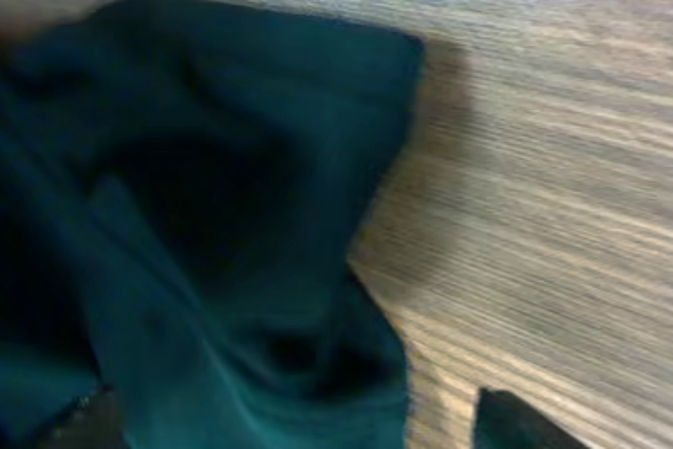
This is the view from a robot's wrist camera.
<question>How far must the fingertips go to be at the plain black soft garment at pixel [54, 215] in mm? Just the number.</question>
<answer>138</answer>
